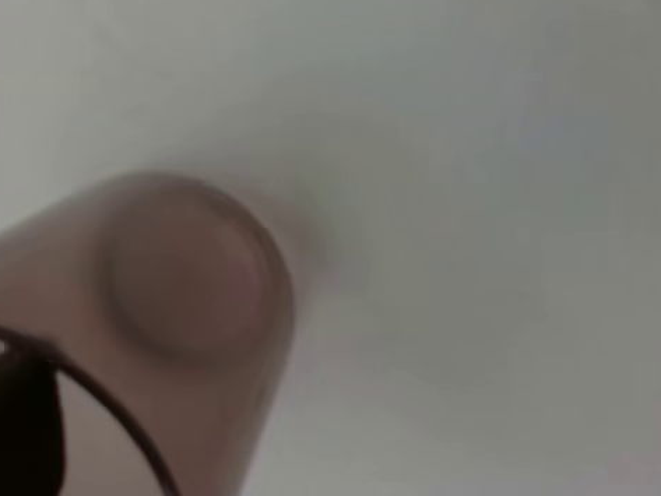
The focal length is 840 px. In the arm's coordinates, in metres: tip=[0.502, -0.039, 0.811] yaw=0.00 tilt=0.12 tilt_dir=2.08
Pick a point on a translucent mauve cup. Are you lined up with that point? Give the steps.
Translucent mauve cup: pixel (179, 327)
Going straight down, the gripper lands at: (376, 199)
Offset right in the picture ≈ -0.047 m
Offset up in the picture ≈ -0.031 m
Picture right, in the arm's axes = (cos(yaw), sin(yaw)) = (cos(0.00), sin(0.00)) = (1.000, 0.000)
Picture up, in the arm's axes = (-sin(yaw), cos(yaw)) = (0.000, 1.000)
Move = offset right × picture right + offset up × picture up = -0.047 × (1.000, 0.000) + (-0.031) × (0.000, 1.000) = (-0.047, -0.031) m
Goal = tip + move = (0.502, -0.039) + (-0.047, -0.031) = (0.455, -0.070) m
Length of the move = √((-0.047)² + (-0.031)²) = 0.056 m
Lined up (within 0.02 m)? 0.056 ≥ 0.02, so no
